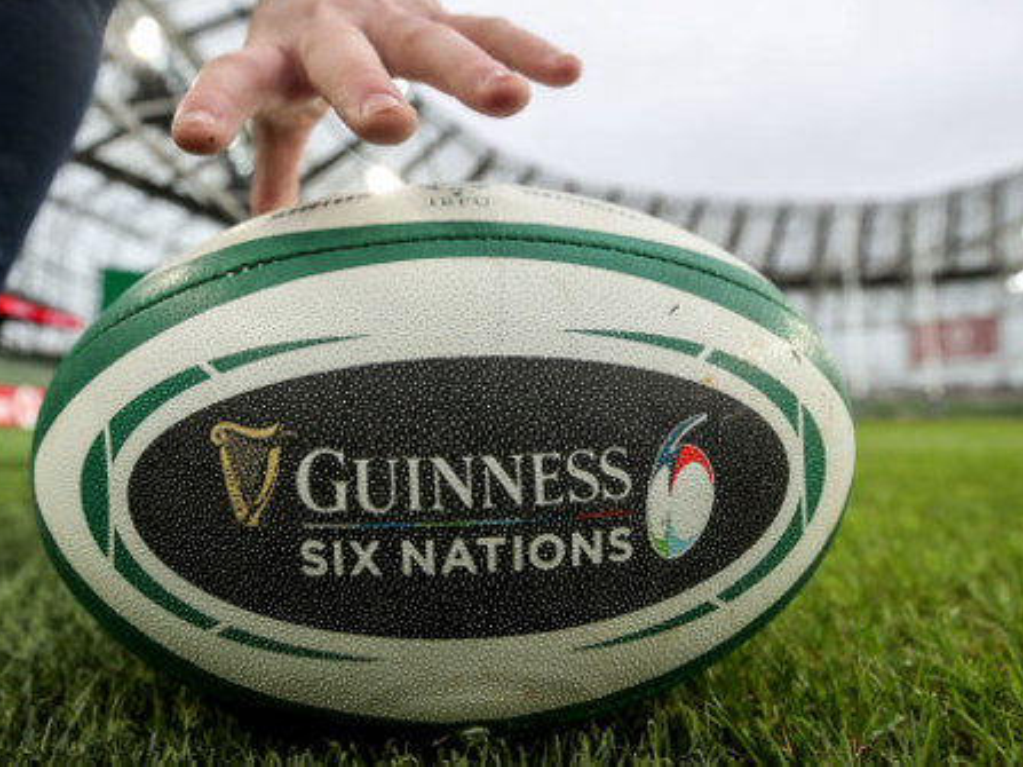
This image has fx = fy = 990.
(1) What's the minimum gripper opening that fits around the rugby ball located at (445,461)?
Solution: ~8.0 inches
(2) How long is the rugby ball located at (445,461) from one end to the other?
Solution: ~12.3 inches
